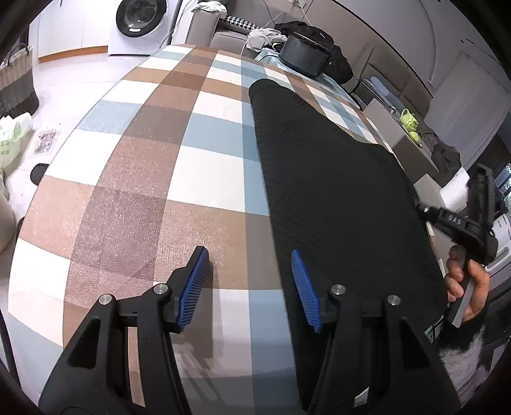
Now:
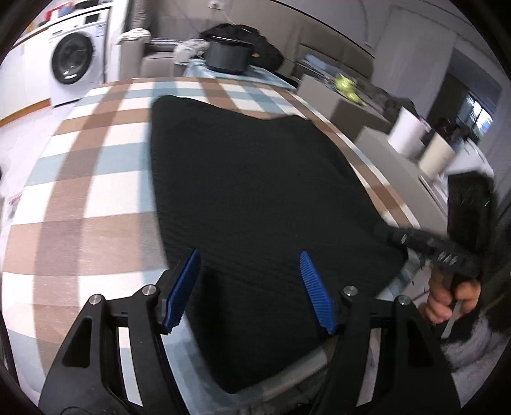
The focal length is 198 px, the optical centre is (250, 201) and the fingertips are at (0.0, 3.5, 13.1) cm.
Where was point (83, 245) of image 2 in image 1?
[164, 236]
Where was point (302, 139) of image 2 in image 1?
[387, 171]
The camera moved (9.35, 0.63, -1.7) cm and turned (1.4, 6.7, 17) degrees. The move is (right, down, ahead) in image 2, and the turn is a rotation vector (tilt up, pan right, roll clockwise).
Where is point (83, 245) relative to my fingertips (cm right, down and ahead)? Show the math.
Same point in image 1: (164, 236)
Lens distortion: too large to triangulate
Depth ≈ 13.4 cm
Right of the camera ≈ -15.9 cm
Down from the camera ≈ 4.2 cm
Offset = (right, down, depth) - fingertips = (-15.9, 4.2, 13.4) - (0.0, 3.5, 13.1) = (-15.9, 0.7, 0.3) cm
Is that point where the fingertips would close? no
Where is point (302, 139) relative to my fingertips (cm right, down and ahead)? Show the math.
Same point in image 1: (387, 171)
Lens distortion: too large to triangulate
Depth ≈ 33.6 cm
Right of the camera ≈ 9.3 cm
Down from the camera ≈ -11.2 cm
Offset = (right, down, depth) - fingertips = (9.3, -11.2, 33.6) - (0.0, 3.5, 13.1) = (9.3, -14.7, 20.5) cm
Is that point where the fingertips would close? no
